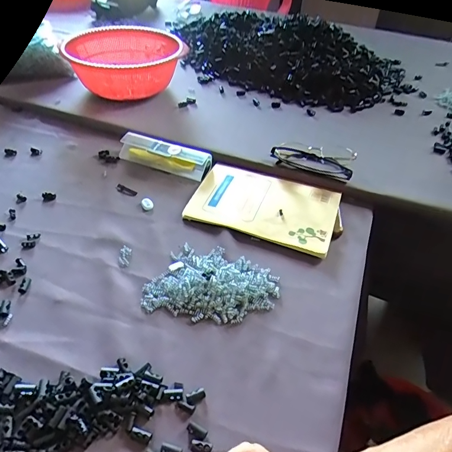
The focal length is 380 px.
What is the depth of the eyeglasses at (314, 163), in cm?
61.0
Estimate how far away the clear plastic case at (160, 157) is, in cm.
62.5
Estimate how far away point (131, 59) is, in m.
0.729
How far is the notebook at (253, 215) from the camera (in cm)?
55.6
